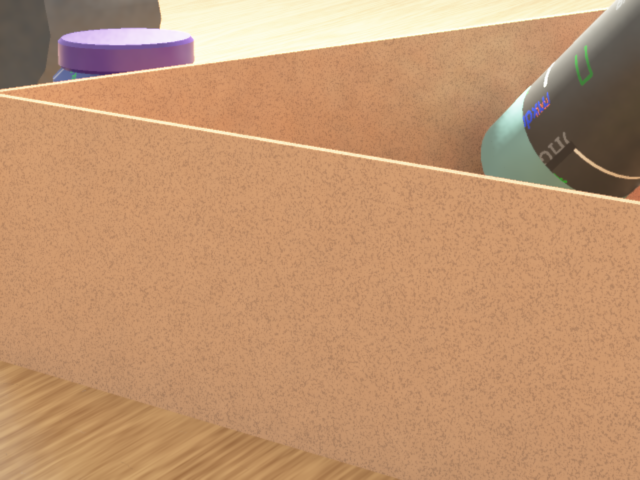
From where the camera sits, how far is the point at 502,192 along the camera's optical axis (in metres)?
0.82

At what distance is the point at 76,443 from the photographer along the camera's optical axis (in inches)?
36.57

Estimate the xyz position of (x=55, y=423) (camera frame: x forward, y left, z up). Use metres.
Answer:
(0.956, 0.107, -0.075)

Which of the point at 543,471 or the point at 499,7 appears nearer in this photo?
the point at 543,471

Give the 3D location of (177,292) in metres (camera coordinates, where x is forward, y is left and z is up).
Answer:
(0.958, 0.058, -0.021)

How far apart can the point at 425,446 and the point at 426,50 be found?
39.9 cm

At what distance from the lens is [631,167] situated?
1.18m

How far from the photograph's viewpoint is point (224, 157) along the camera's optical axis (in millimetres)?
925

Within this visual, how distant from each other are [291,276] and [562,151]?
310mm

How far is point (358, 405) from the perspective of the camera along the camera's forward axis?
2.926 ft

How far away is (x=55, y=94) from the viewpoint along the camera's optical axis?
41.66 inches

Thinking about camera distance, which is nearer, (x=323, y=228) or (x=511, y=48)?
(x=323, y=228)

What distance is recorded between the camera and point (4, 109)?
3.353 ft

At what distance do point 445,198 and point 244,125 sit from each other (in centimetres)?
31.4

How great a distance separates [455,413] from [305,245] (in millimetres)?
93

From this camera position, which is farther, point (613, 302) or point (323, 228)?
point (323, 228)

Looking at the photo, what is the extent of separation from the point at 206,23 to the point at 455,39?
104.7cm

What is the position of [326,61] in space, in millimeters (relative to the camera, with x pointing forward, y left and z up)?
(1177, -3, 89)

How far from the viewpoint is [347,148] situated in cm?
119.7

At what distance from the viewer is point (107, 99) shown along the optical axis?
1080 millimetres

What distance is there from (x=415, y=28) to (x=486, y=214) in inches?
55.24

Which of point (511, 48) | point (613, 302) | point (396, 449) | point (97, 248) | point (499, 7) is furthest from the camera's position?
point (499, 7)

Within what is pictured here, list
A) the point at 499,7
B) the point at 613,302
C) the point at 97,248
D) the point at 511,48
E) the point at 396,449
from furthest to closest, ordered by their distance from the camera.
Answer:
the point at 499,7 > the point at 511,48 > the point at 97,248 > the point at 396,449 > the point at 613,302
